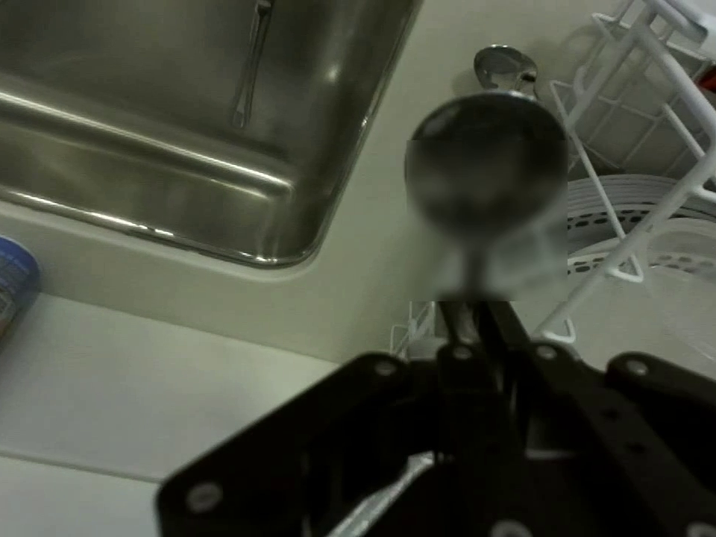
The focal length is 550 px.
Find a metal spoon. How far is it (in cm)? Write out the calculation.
Location: (487, 151)
Edge pixels: (437, 227), (536, 100)
Size in pixels = √((536 - 437)² + (227 - 100)²) = 161 px
Real size ≈ 4.5 cm
Depth = focal length × real size / size in pixels = 550 × 4.5 / 161 = 15.4 cm
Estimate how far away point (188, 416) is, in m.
0.515
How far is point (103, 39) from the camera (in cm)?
49.1
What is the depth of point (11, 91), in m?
0.514
